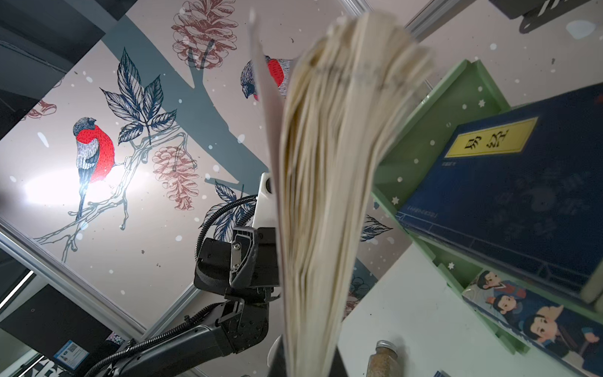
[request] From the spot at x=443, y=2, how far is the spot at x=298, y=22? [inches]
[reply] 14.3in
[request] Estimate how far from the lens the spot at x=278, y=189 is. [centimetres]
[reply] 7.1cm
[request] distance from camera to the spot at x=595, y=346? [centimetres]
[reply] 20.2cm
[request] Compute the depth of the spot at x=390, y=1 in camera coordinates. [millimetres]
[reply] 627mm
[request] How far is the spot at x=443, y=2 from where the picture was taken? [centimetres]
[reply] 48.7cm
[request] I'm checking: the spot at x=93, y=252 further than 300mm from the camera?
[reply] Yep
